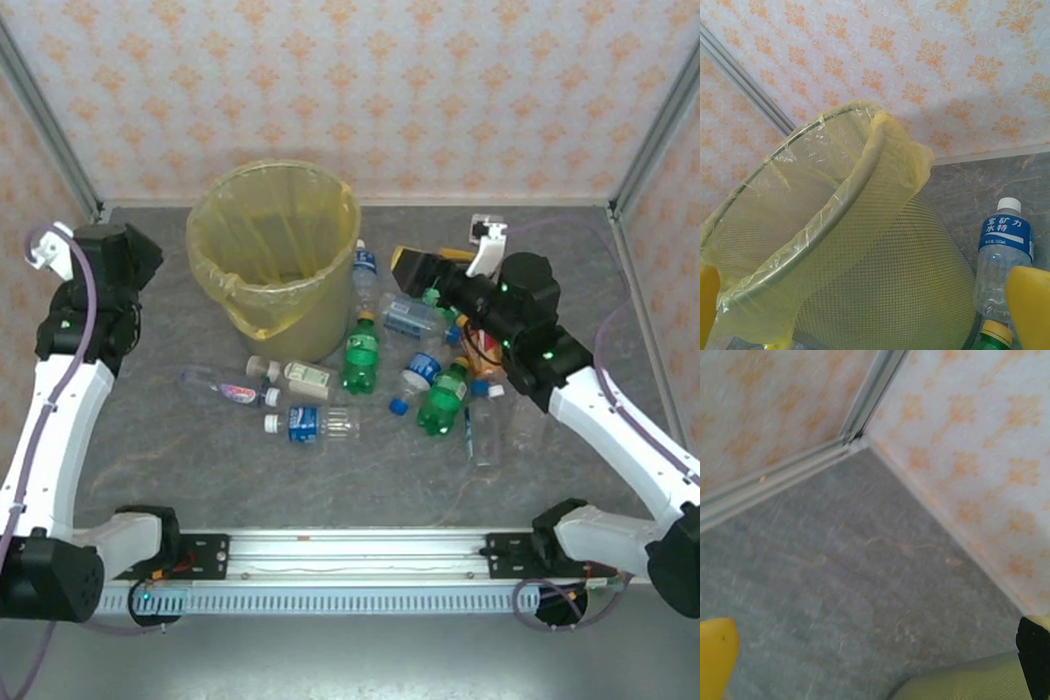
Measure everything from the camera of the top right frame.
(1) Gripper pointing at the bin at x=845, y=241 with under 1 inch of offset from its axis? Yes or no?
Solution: no
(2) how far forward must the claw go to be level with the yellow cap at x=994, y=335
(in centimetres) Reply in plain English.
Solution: The forward distance from the fingertips along the tool axis to the yellow cap at x=994, y=335 is 13 centimetres.
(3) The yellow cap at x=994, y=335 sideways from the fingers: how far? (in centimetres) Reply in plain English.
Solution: To line the gripper up with the yellow cap at x=994, y=335, it needs to move 14 centimetres right.
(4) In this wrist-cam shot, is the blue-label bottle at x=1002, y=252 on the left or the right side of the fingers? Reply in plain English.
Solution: The lateral correction needed for the blue-label bottle at x=1002, y=252 is to the right.
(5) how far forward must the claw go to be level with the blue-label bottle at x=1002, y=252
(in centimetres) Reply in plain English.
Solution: In the pointing direction, the distance still to close between the jaws and the blue-label bottle at x=1002, y=252 is 20 centimetres.
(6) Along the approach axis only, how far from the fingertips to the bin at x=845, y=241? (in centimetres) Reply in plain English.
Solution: Depth-wise, along the approach, the bin at x=845, y=241 lies in front of the fingers by 10 centimetres.
